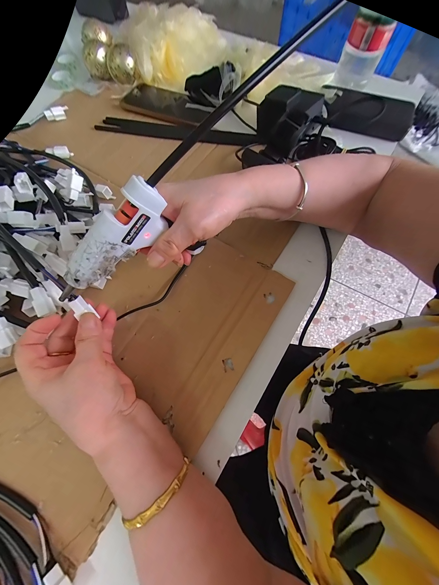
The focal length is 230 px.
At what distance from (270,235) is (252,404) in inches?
8.12

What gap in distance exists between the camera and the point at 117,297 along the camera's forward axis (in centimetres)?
28.7

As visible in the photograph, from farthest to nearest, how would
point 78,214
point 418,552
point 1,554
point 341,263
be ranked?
point 341,263 → point 78,214 → point 1,554 → point 418,552

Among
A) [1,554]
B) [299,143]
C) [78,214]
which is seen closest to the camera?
[1,554]

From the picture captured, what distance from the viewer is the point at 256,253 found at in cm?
30.0

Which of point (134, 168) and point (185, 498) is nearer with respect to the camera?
point (185, 498)

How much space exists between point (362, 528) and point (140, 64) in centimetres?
68.2

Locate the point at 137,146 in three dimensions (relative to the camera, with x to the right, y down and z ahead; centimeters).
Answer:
(-13.8, -24.7, 38.3)

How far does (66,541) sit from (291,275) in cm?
34.6

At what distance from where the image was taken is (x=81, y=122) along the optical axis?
15.97 inches

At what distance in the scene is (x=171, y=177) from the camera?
0.443 meters

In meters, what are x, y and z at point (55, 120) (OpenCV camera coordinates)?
(-0.295, -0.310, 0.409)

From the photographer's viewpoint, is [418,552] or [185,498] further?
[185,498]

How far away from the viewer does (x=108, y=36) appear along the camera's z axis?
473mm

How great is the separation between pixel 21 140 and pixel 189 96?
312 mm

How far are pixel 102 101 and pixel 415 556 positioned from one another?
680mm

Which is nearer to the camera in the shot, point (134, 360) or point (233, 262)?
point (134, 360)

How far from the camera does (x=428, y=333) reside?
187 millimetres

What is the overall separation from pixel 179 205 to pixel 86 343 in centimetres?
14.5

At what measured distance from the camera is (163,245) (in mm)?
194

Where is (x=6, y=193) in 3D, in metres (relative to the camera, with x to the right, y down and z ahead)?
(-0.240, -0.112, 0.256)

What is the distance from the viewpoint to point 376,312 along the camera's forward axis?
3.493 feet

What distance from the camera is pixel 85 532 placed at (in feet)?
0.672
